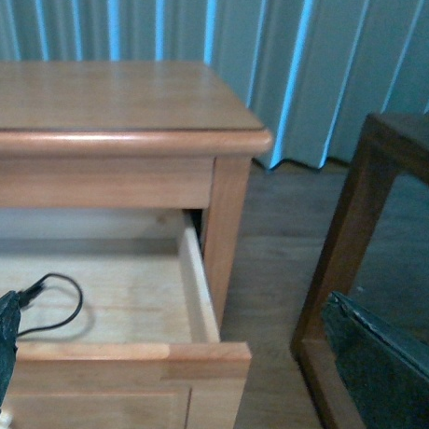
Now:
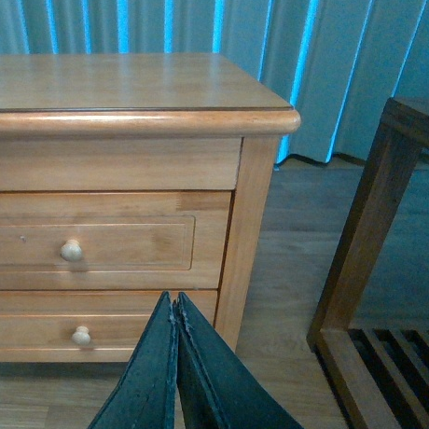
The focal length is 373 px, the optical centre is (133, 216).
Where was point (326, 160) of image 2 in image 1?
[320, 165]
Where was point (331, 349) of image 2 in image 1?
[312, 359]
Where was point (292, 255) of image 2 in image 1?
[280, 261]
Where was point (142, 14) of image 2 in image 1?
[134, 16]
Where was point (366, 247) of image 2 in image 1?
[346, 260]
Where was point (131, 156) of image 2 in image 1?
[103, 175]
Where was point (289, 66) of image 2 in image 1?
[282, 70]
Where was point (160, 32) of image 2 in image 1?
[153, 34]
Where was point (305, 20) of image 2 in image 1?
[298, 23]
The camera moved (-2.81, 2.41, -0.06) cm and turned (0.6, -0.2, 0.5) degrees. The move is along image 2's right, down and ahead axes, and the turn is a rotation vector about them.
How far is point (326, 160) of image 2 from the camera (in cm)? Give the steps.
Match in image 1: (320, 165)
Lens distortion: small
Corrected for the turn = (320, 165) rotated by (-0.6, 0.2, -0.5) degrees = (321, 167)
Shift in y = 167 − 160 = 7 px, too small to triangulate
Estimated depth ≈ 161.6 cm
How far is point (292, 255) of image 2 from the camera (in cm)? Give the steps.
Match in image 1: (280, 261)
Lens distortion: small
Corrected for the turn = (280, 261) rotated by (-0.6, 0.2, -0.5) degrees = (282, 264)
Shift in x = 282 − 292 = -10 px
Pixels from centre = 282 − 133 = 149 px
Depth = (focal length × move right − pixels from centre × move ahead) / shift = (373 × (-2.81) − 149 × (-0.06)) / (-10) = (-1048.13 − (-8.94)) / (-10) = -1039.19 / (-10) = 103.9 cm
